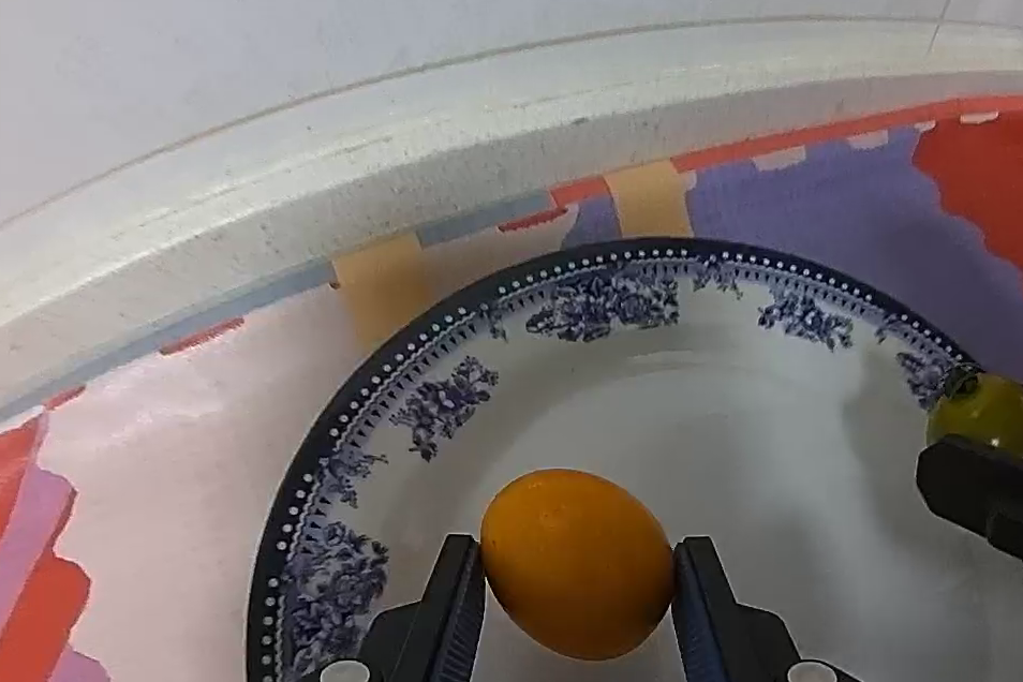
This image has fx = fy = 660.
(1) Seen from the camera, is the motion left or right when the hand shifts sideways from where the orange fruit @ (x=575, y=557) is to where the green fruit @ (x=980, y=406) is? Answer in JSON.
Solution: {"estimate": "right"}
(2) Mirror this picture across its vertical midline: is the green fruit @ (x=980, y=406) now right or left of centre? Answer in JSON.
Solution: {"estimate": "left"}
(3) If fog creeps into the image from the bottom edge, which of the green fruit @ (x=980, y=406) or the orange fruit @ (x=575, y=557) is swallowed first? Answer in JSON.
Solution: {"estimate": "the orange fruit"}
